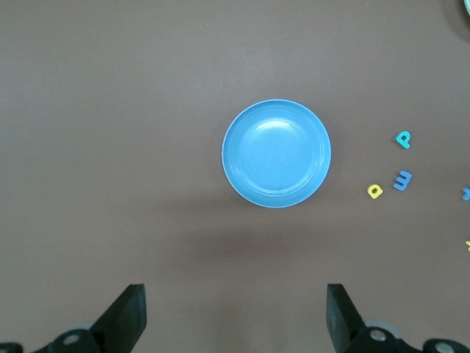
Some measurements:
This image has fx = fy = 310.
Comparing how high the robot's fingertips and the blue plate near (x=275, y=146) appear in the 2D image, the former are lower.
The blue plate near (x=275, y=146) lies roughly 425 mm from the fingertips.
